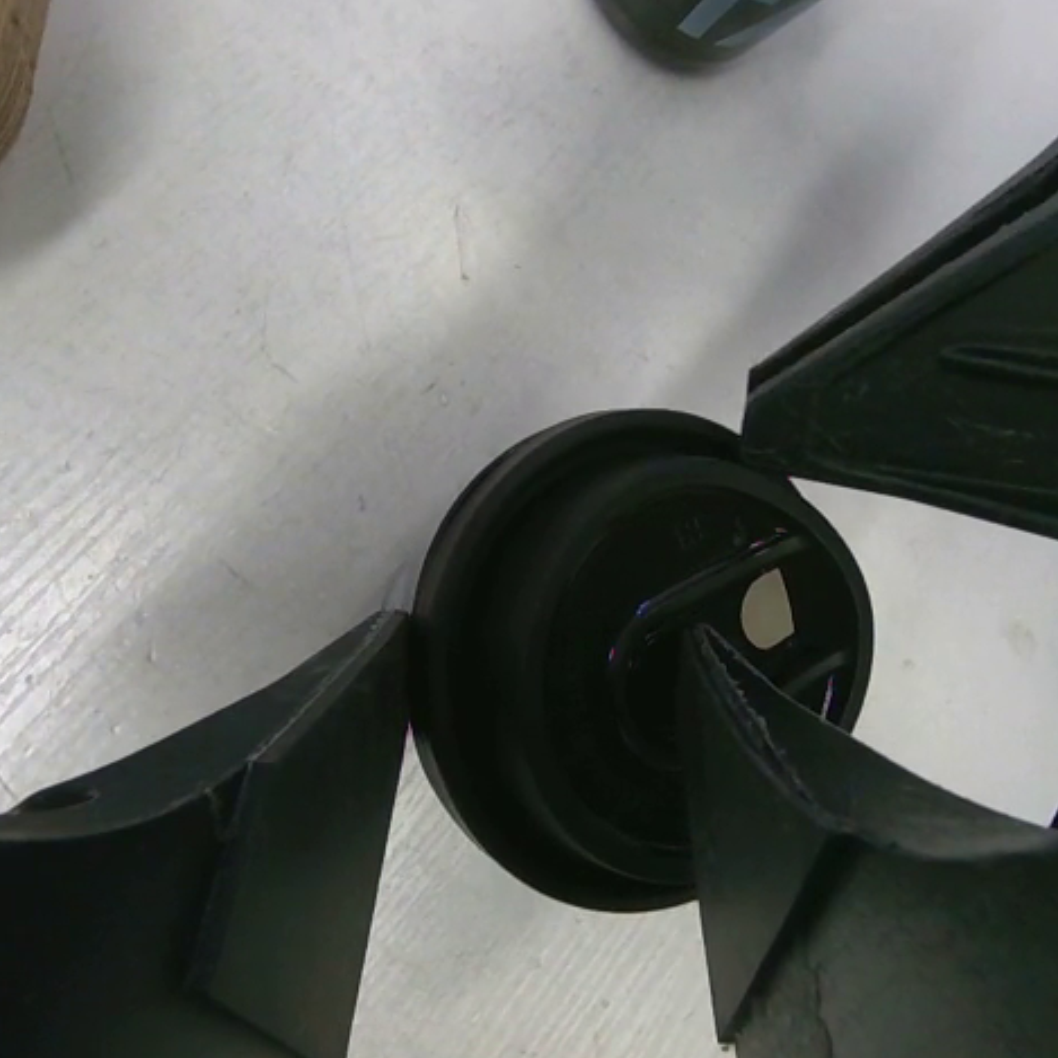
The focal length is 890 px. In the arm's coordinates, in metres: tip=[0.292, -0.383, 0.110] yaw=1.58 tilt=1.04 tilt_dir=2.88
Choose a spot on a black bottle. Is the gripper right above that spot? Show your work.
Black bottle: pixel (682, 25)
Spot straight below the gripper: (540, 639)
Offset right in the picture ≈ 0.068 m
Offset up in the picture ≈ 0.174 m
Picture right, in the arm's axes = (cos(yaw), sin(yaw)) = (cos(1.58), sin(1.58)) = (-0.009, 1.000)
Picture up, in the arm's axes = (-sin(yaw), cos(yaw)) = (-1.000, -0.009)
Move = offset right · picture right + offset up · picture up = 0.068 · (-0.009, 1.000) + 0.174 · (-1.000, -0.009) = (-0.175, 0.066) m
Goal = tip + move = (0.292, -0.383) + (-0.175, 0.066) = (0.117, -0.317) m
Distance to move = √((-0.175)² + 0.066²) = 0.187 m
Lined up (within 0.02 m)? 0.187 ≥ 0.02, so no
